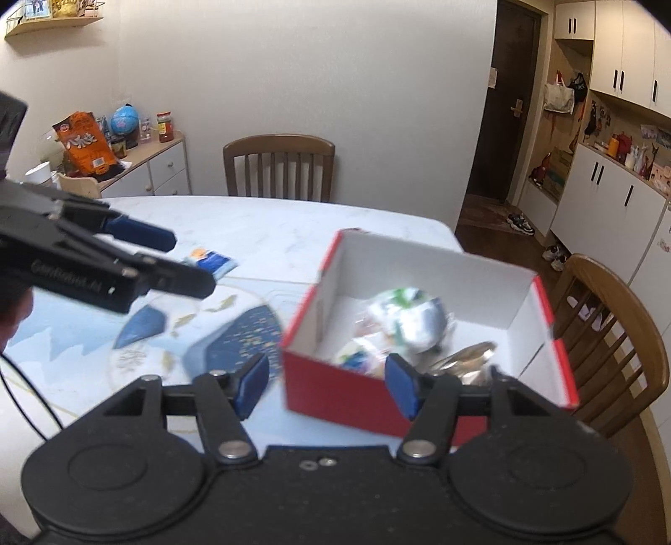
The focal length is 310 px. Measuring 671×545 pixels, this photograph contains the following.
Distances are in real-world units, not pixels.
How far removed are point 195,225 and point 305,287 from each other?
1.003 ft

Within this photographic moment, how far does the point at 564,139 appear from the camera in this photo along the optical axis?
194.1cm

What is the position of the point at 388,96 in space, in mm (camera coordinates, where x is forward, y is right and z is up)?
(1053, 240, 749)

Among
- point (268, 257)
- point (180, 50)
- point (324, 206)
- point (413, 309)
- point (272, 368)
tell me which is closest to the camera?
point (413, 309)

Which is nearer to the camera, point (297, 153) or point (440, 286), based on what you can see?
point (440, 286)

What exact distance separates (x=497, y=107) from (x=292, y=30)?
2.273 m

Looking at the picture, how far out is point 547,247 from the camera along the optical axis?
7.182 ft

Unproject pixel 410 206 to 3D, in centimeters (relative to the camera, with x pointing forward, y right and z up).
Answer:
(135.1, 37.4, 36.2)

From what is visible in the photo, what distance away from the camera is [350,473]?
0.050 metres

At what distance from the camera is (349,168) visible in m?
1.262

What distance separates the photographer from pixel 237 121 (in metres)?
1.154

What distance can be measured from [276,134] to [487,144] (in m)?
2.309

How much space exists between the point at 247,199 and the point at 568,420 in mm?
744

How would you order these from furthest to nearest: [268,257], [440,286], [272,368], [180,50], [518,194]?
[518,194], [180,50], [268,257], [440,286], [272,368]

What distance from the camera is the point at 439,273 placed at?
39.8 centimetres

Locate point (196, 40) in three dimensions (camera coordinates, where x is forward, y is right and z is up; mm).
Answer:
(905, -544, 1018)

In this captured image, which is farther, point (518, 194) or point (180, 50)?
point (518, 194)

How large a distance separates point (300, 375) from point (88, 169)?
0.970 metres

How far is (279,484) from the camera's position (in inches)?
1.84

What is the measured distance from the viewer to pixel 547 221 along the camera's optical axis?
214.3 cm

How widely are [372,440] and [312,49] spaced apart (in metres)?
1.259

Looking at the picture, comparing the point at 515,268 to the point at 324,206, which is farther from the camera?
the point at 324,206

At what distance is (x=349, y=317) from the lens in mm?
429
